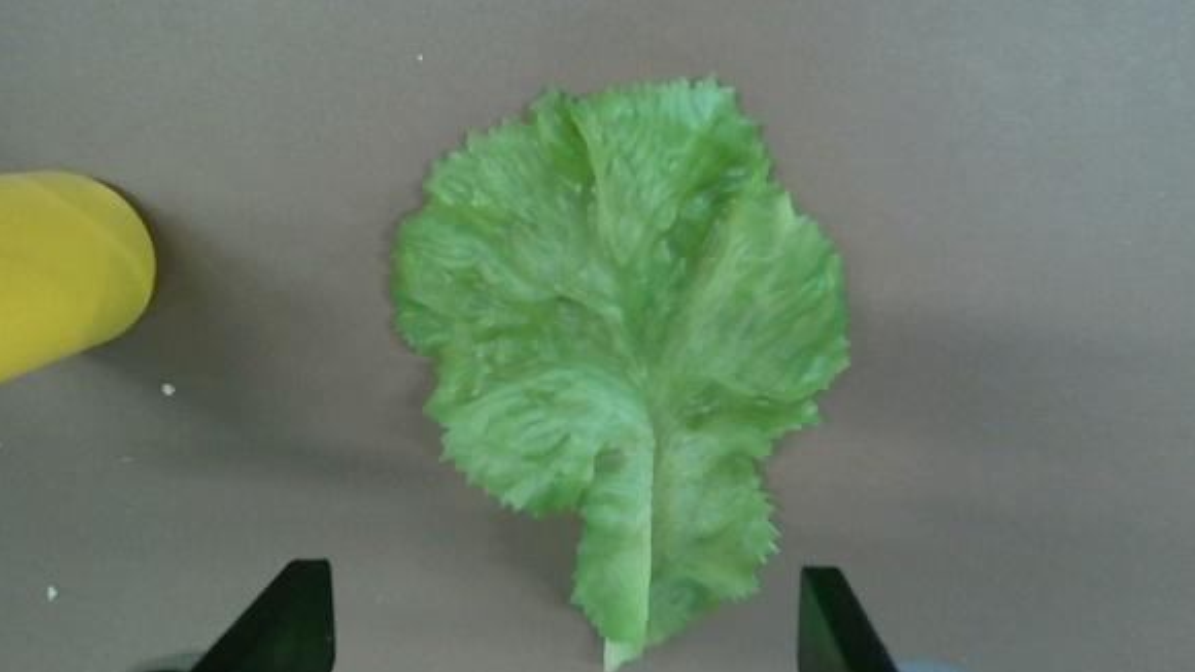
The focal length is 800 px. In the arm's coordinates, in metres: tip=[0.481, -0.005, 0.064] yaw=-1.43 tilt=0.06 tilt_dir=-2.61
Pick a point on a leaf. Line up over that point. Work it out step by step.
Leaf: pixel (627, 349)
Going straight down, the gripper lands at: (578, 497)
Offset right in the picture ≈ 0.014 m
Offset up in the picture ≈ 0.035 m
Picture right, in the arm's axes = (cos(yaw), sin(yaw)) = (cos(-1.43), sin(-1.43)) = (0.140, -0.990)
Picture up, in the arm's axes = (-sin(yaw), cos(yaw)) = (0.990, 0.140)
Move = offset right × picture right + offset up × picture up = 0.014 × (0.140, -0.990) + 0.035 × (0.990, 0.140) = (0.037, -0.009) m
Target = tip + move = (0.481, -0.005) + (0.037, -0.009) = (0.518, -0.014) m
Distance to move = √(0.037² + (-0.009)²) = 0.038 m
Lined up before moving (within 0.02 m)? 0.038 ≥ 0.02, so no
